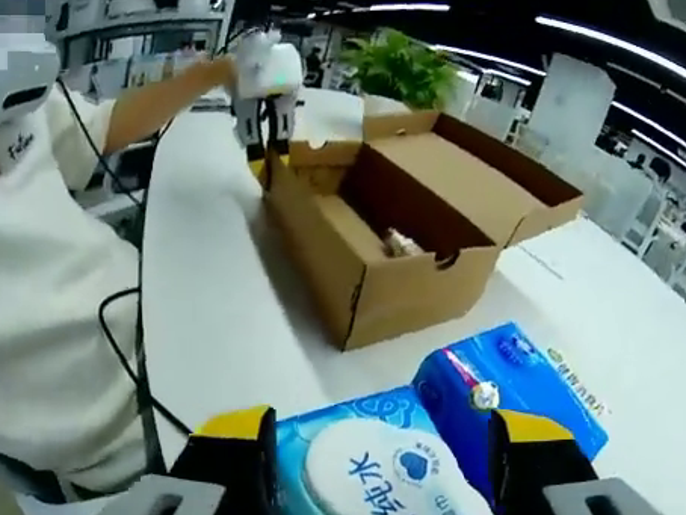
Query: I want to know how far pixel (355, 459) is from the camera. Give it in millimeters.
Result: approx. 129 millimeters
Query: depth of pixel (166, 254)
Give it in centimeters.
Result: approx. 31.7 centimeters
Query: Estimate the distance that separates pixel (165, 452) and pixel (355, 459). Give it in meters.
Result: approx. 0.130 meters
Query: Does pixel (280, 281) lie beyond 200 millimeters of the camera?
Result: yes
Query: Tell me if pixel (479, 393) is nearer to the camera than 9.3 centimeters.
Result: no
